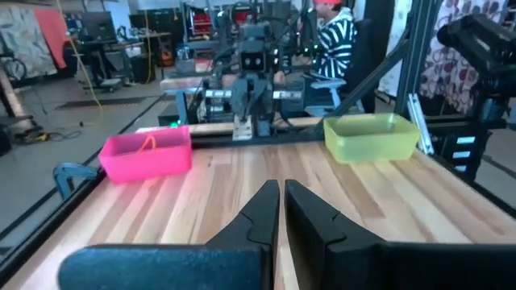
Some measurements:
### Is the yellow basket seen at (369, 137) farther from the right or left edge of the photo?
left

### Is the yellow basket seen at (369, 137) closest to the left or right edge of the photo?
right

